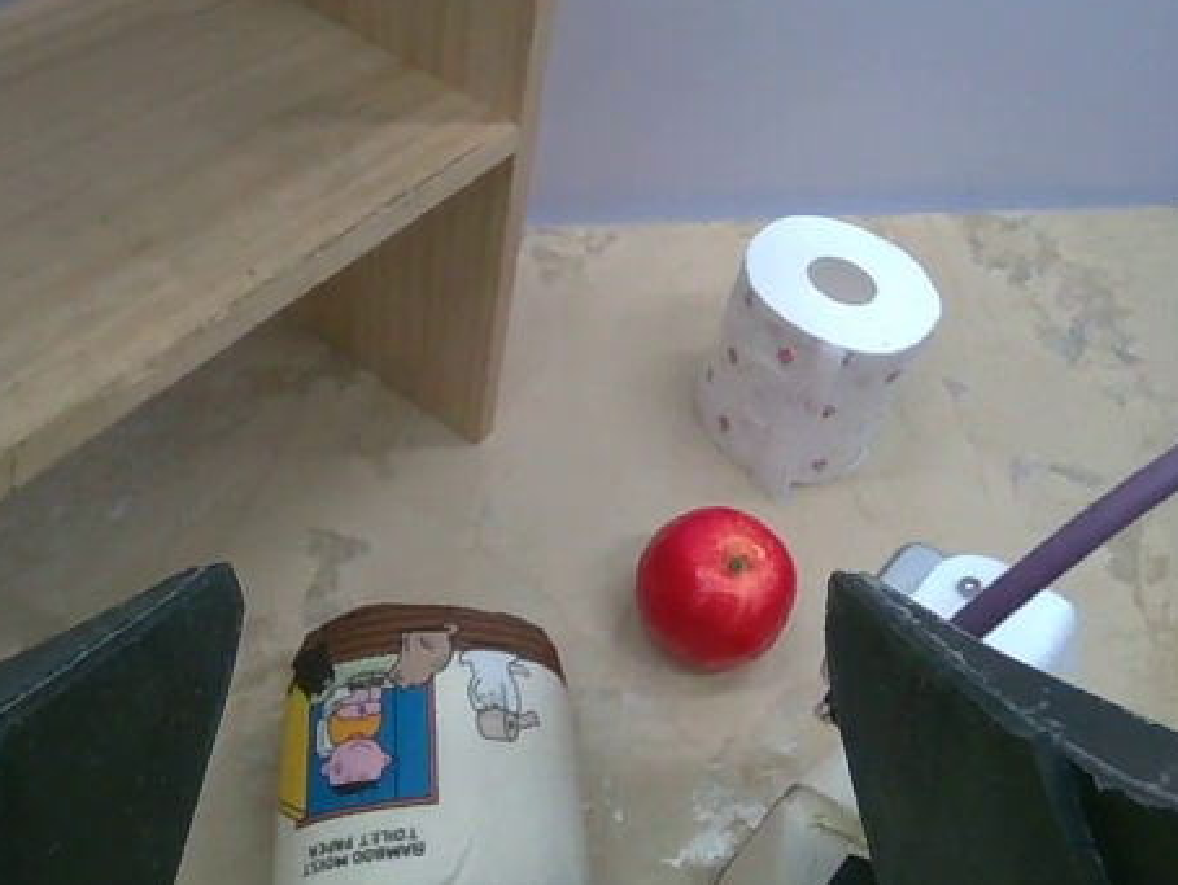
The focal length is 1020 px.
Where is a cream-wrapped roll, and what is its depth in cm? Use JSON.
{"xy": [432, 836], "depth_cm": 33.6}
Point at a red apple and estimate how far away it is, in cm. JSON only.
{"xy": [714, 572], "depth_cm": 46.7}
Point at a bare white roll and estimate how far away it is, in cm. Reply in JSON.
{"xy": [803, 372], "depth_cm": 53.1}
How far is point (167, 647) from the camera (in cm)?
12.2
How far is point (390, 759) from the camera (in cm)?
35.3
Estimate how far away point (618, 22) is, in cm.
61.9
